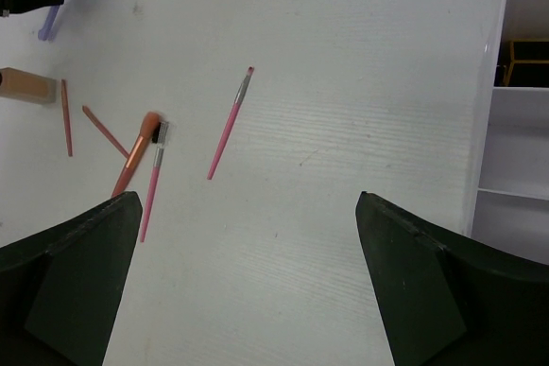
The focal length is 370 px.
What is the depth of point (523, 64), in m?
0.22
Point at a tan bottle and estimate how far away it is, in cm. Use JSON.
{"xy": [13, 83], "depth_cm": 43.9}
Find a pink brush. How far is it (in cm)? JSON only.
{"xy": [242, 91], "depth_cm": 36.4}
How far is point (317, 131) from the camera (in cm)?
33.0
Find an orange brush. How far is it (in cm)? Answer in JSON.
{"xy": [151, 119], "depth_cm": 40.0}
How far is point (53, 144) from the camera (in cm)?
48.2
